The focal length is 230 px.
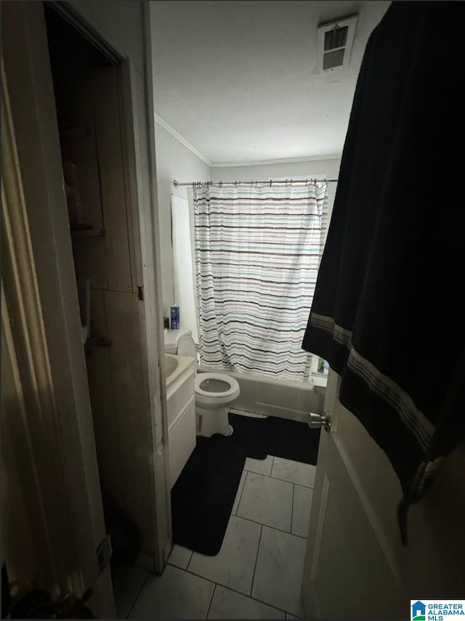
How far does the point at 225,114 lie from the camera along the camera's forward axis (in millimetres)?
1117

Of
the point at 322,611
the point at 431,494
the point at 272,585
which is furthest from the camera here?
the point at 272,585

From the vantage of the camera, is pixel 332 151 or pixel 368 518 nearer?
pixel 368 518

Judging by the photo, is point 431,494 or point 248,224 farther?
point 248,224

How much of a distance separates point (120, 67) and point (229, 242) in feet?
4.54

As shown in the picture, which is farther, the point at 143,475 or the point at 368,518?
the point at 143,475

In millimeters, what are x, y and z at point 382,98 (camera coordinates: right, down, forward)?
(278, -394, 436)

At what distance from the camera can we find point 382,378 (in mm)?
404

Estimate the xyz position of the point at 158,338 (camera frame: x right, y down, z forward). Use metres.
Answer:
(-0.29, 0.11, 0.93)

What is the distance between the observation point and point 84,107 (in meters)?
0.76

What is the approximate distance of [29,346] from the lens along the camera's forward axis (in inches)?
17.0

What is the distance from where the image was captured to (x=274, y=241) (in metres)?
1.91

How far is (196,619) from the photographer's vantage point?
80 centimetres

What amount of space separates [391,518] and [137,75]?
1259 millimetres

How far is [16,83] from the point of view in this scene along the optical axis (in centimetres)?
36

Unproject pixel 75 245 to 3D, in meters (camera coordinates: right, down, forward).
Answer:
(-0.59, -0.25, 0.89)

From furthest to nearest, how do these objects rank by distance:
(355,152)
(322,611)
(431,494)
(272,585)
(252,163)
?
(252,163)
(272,585)
(322,611)
(355,152)
(431,494)

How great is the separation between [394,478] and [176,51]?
0.94 metres

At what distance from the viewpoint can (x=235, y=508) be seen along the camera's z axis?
1.43 m

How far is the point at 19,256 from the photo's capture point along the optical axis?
0.40 metres

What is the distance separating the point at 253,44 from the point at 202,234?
1698 mm

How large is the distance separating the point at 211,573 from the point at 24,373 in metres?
1.34

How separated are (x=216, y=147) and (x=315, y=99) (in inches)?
53.0
